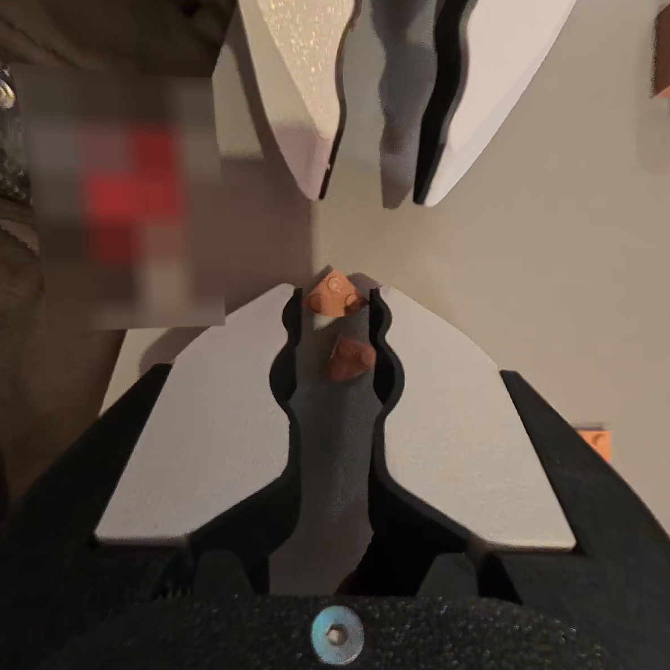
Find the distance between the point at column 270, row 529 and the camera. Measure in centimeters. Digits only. 7.4
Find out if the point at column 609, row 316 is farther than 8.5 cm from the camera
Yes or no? yes
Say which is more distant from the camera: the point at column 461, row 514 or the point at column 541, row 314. point at column 541, row 314
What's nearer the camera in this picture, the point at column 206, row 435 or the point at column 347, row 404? point at column 206, row 435
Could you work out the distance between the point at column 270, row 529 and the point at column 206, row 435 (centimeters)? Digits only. 1.9
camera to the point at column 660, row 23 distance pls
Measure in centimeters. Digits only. 16.5
